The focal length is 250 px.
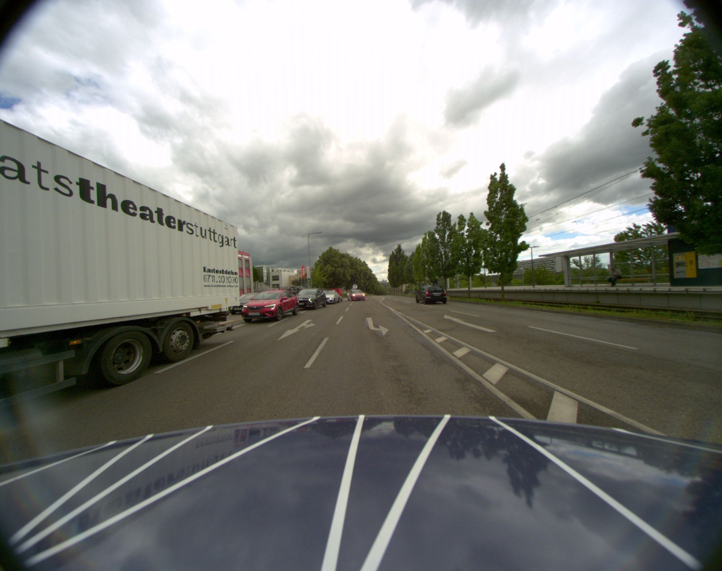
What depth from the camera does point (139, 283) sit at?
15.6 ft

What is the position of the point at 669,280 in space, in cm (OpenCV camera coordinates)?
(1719, -42, 1421)

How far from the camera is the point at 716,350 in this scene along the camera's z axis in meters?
5.58

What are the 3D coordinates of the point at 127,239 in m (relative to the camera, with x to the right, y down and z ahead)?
(-4.20, -0.87, 4.53)

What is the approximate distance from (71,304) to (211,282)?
327 centimetres

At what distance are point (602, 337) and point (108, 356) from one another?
1136 centimetres

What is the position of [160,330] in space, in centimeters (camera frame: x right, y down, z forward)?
(-434, 90, 544)

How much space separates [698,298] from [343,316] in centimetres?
1706

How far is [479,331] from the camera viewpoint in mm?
8743

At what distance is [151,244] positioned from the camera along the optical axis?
509cm

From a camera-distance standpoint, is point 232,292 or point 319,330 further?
point 319,330

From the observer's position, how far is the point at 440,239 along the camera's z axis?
28.3m

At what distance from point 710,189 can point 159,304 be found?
13.9m

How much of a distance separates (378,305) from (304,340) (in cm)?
1446

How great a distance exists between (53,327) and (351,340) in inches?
244

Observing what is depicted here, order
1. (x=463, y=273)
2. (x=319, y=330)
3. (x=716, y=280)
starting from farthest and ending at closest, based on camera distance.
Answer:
(x=463, y=273) → (x=716, y=280) → (x=319, y=330)

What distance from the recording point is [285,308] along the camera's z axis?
1344 cm

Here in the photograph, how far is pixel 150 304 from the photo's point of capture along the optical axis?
500 centimetres

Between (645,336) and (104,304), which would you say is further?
(645,336)

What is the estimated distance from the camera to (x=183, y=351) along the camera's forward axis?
5874mm

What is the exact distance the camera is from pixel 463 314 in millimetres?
13670

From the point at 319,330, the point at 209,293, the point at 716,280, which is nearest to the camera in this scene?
the point at 209,293

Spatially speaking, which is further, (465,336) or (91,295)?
(465,336)
